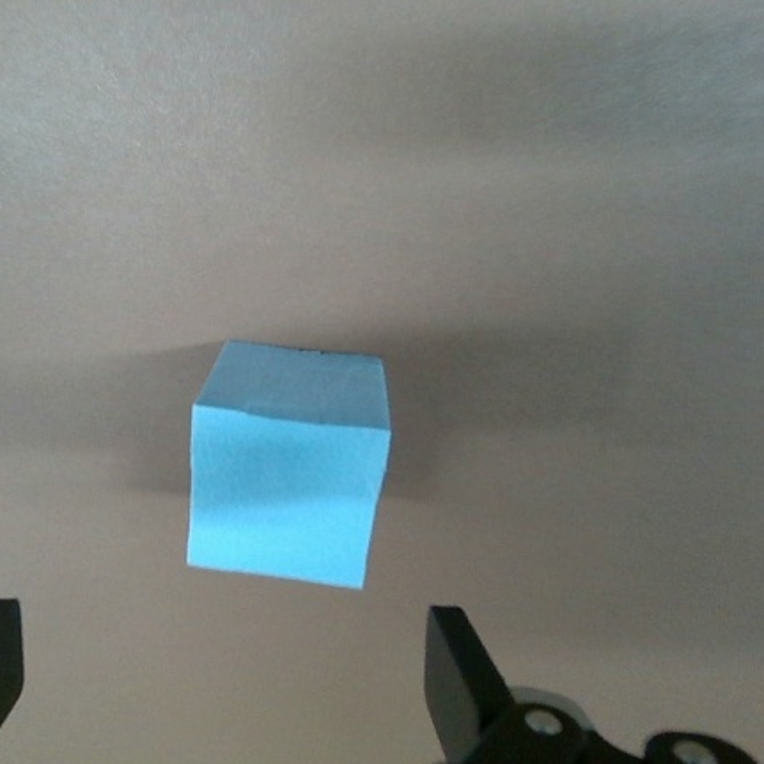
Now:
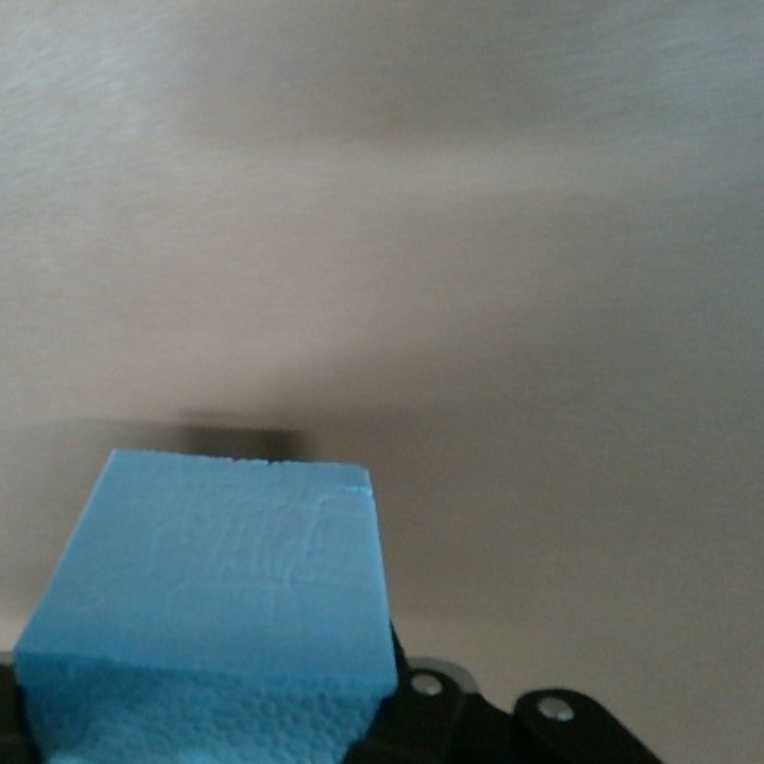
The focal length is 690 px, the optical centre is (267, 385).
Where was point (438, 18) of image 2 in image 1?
[512, 53]
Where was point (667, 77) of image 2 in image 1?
[664, 97]
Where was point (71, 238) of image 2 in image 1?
[246, 193]
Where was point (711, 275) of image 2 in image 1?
[692, 235]
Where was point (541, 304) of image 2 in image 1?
[572, 251]
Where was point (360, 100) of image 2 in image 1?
[456, 105]
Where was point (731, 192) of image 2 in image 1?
[706, 176]
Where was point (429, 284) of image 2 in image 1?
[494, 234]
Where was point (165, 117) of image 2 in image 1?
[321, 112]
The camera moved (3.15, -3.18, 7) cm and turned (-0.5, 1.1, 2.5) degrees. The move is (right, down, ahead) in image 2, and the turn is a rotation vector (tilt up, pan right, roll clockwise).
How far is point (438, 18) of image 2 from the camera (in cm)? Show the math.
Match in image 1: (512, 53)
Lens distortion: small
Corrected for the turn = (512, 53) rotated by (0.5, -1.1, -2.5) degrees = (483, 38)
Disparity in x = 483 − 438 = 45 px
Pixels from centre = 483 − 267 = 216 px
Depth = (focal length × move right − pixels from centre × move ahead) / disparity = (690 × 3.15 − 216 × 7) / 45 = (2173.5 − 1512) / 45 = 661.5 / 45 = 14.7 cm
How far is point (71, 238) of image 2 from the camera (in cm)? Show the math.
Match in image 1: (246, 193)
Lens distortion: small
Corrected for the turn = (246, 193) rotated by (0.5, -1.1, -2.5) degrees = (224, 188)
Disparity in x = 224 − 71 = 153 px
Pixels from centre = 224 − 267 = -43 px
Depth = (focal length × move right − pixels from centre × move ahead) / disparity = (690 × 3.15 − (-43) × 7) / 153 = (2173.5 − (-301)) / 153 = 2474.5 / 153 = 16.2 cm
